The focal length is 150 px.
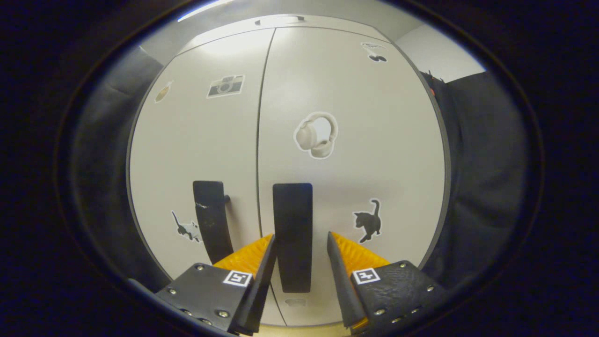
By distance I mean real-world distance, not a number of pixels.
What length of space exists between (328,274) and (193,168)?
22.1cm

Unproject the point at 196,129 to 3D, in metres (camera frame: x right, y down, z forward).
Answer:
(-0.131, -0.060, 0.148)

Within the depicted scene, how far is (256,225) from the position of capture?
0.471 ft

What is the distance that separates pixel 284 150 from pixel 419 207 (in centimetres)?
18.7

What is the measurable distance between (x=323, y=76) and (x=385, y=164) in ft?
0.46

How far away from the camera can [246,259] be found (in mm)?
88

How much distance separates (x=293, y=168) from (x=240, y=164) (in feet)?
0.18

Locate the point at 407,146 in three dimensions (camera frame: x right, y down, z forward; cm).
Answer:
(12.9, -3.5, 14.6)

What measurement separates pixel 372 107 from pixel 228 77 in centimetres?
19.2

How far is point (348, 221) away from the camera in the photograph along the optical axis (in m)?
0.14

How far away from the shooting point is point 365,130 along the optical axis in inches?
5.75

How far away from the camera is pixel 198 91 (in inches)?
5.86

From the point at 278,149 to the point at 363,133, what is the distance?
0.09m

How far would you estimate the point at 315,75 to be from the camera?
14.7 centimetres

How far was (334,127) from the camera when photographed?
0.477ft

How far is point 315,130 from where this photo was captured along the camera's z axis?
0.477 ft

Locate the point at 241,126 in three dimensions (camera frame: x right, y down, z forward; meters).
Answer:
(-0.065, -0.056, 0.148)

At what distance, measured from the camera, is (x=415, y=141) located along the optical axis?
14.6cm
